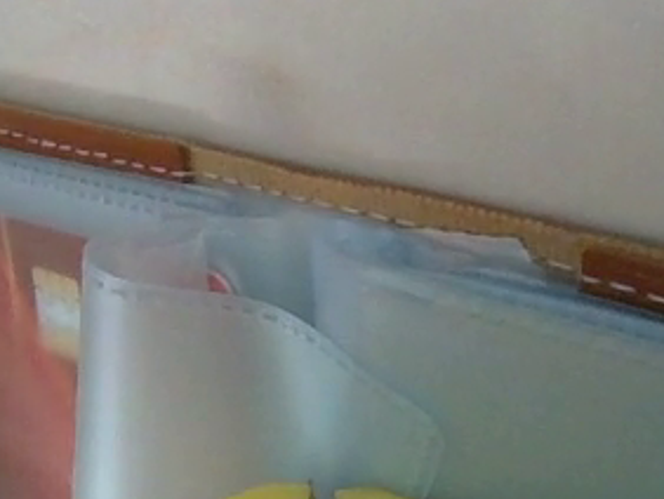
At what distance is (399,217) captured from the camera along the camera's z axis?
8.6 centimetres

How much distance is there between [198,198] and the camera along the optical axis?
9.7 cm

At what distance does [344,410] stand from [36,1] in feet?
0.199

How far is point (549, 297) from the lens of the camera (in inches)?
3.05

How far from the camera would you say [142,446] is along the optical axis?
3.86 inches

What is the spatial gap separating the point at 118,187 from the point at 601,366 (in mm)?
56

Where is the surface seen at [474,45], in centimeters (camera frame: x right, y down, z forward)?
(1.2, -1.7, 7.6)

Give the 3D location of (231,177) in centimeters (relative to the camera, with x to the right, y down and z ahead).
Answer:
(-1.1, -0.8, 9.7)

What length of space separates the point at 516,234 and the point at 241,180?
3.1cm

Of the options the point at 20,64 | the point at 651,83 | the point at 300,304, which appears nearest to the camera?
the point at 651,83

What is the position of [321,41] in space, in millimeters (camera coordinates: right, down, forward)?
(-1, -19, 85)

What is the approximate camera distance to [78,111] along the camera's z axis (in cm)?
11.0

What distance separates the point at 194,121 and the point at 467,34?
0.114ft

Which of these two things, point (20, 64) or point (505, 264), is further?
point (20, 64)

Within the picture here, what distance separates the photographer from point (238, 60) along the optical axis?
92 mm

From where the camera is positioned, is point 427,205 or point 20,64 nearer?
point 427,205

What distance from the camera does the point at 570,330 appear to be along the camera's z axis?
0.251 feet

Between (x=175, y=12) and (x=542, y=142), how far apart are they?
42 millimetres

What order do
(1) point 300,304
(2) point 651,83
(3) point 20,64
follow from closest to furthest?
(2) point 651,83 → (1) point 300,304 → (3) point 20,64

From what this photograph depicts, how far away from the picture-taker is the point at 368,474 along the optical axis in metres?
0.091

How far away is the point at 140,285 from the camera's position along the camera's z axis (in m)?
0.092

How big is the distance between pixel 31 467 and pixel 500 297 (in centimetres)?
7.9

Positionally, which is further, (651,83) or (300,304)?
(300,304)
